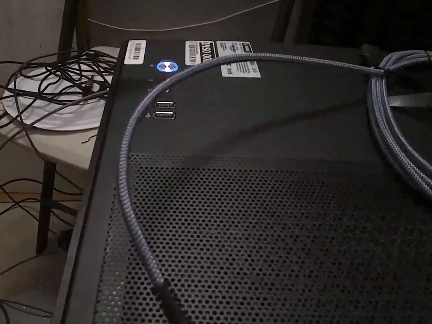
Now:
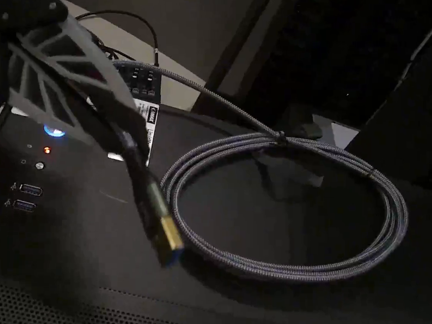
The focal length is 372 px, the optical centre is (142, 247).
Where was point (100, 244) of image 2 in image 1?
[246, 130]
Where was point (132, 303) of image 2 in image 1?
[299, 166]
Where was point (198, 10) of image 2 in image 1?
[227, 34]
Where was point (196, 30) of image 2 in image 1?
hidden
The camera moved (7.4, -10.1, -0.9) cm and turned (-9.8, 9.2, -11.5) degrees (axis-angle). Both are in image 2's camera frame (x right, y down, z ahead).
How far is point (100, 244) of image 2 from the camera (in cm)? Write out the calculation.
Same point in image 1: (246, 130)
Lens distortion: small
With the camera's turn undone = (246, 130) rotated by (9.8, -9.2, 11.5) degrees = (217, 80)
Parallax in y = 80 - 244 = -164 px
Pixels from centre = 80 - 247 = -167 px
Depth = (focal length * move down - pixels from centre * move ahead) / parallax = (372 * (-10.1) - (-167) * (-0.9)) / (-164) = (-3757.2 - 150.3) / (-164) = -3907.5 / (-164) = 23.8 cm
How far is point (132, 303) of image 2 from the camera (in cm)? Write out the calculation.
Same point in image 1: (299, 166)
Lens distortion: small
With the camera's turn undone = (299, 166) rotated by (9.8, -9.2, 11.5) degrees = (257, 131)
Parallax in y = 131 - 303 = -172 px
Pixels from centre = 131 - 247 = -116 px
Depth = (focal length * move down - pixels from centre * move ahead) / parallax = (372 * (-10.1) - (-116) * (-0.9)) / (-172) = (-3757.2 - 104.4) / (-172) = -3861.6 / (-172) = 22.5 cm
